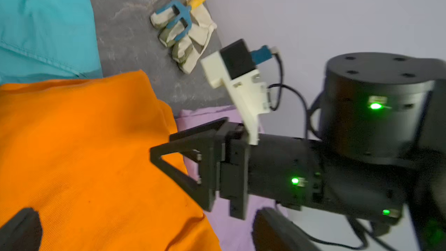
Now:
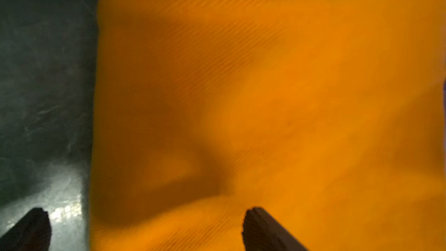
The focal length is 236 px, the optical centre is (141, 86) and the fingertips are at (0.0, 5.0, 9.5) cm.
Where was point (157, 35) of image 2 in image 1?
[4, 118]
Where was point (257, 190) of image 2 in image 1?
[66, 173]
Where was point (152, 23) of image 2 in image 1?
out of view
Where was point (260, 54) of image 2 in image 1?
[46, 117]
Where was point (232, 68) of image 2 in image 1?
[38, 123]
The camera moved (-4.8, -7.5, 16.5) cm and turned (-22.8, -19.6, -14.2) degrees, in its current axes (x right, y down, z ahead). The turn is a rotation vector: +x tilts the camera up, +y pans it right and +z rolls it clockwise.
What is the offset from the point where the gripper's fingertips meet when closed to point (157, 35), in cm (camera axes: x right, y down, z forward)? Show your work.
Match in image 1: (4, 118)
Lens distortion: small
With the camera's turn undone = (4, 118) rotated by (22.8, 19.6, 14.2) degrees = (101, 1)
Disparity in x = 101 - 157 = -56 px
Pixels from centre = 101 - 141 = -40 px
Depth = (focal length · move right - pixels from centre · move ahead) / disparity = (236 · (-4.8) - (-40) · 16.5) / (-56) = (-1132.8 - (-660)) / (-56) = -472.8 / (-56) = 8.4 cm
Right of the camera = (x - centre x) · depth / focal length = (157 - 141) · 8.4 / 236 = 0.6 cm
Down from the camera = (y - centre y) · depth / focal length = (35 - 86) · 8.4 / 236 = -1.8 cm
From the fingertips = (right, down, depth) - fingertips = (0.6, -1.8, 8.4) - (0.0, 5.0, 9.5) = (0.6, -6.8, -1.1) cm
If I closed now, would that point be between the fingertips? no
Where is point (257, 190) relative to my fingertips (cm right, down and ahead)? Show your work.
Match in image 1: (66, 173)
Lens distortion: small
With the camera's turn undone = (66, 173) rotated by (22.8, 19.6, 14.2) degrees = (145, 64)
Disparity in y = 64 - 190 = -126 px
Pixels from centre = 64 - 86 = -22 px
Depth = (focal length · move down - pixels from centre · move ahead) / disparity = (236 · (-7.5) - (-22) · 16.5) / (-126) = (-1770 - (-363)) / (-126) = -1407 / (-126) = 11.2 cm
Right of the camera ≈ 5.5 cm
Down from the camera ≈ 4.6 cm
From the fingertips = (right, down, depth) - fingertips = (5.5, 4.6, 11.2) - (0.0, 5.0, 9.5) = (5.5, -0.4, 1.7) cm
If I closed now, would that point be between the fingertips? no
